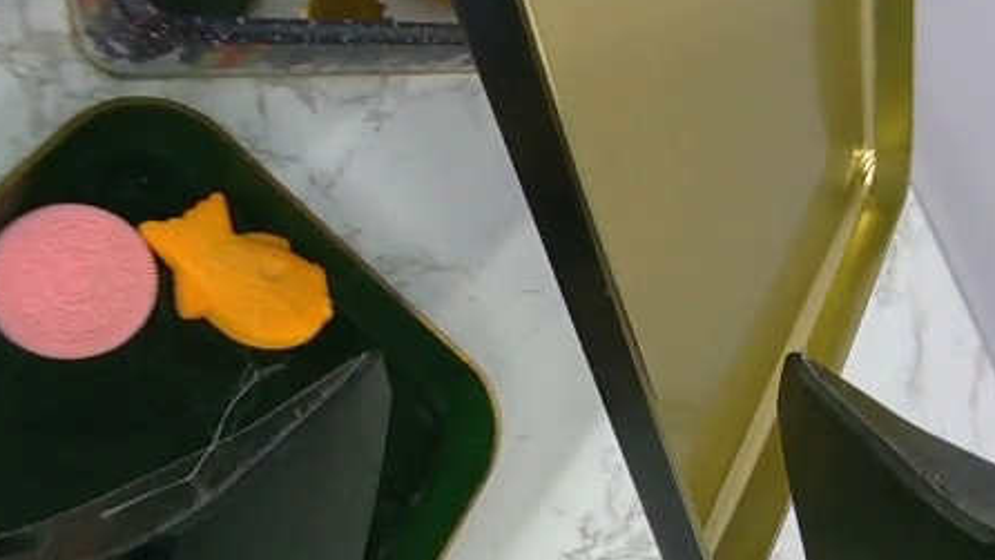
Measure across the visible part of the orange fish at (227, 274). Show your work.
Physical size ≈ 6.0 cm
Opposite edges: (153, 221), (313, 335)
Apparent size = sqrt((313 - 153)^2 + (335 - 221)^2) = 196 px
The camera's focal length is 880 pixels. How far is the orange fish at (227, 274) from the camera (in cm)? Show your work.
Distance from the camera = focal length * physical size / apparent size = 880 * 6.0 / 196 = 26.9 cm
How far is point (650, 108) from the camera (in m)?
0.171
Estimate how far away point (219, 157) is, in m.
0.276
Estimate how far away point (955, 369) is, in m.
0.660
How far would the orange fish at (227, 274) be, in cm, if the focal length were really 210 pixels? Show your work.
Distance from the camera = focal length * physical size / apparent size = 210 * 6.0 / 196 = 6.4 cm
